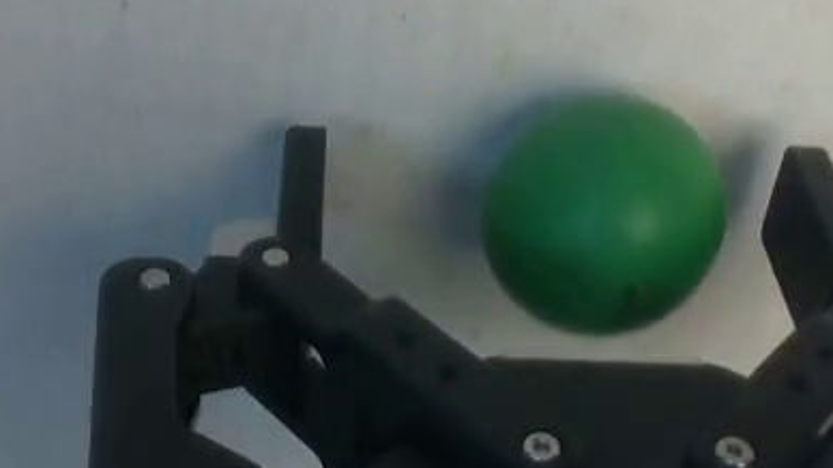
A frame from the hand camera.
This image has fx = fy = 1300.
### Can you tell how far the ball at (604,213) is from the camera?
Looks like 21.7 cm.

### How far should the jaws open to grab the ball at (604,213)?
4.0 cm wide.

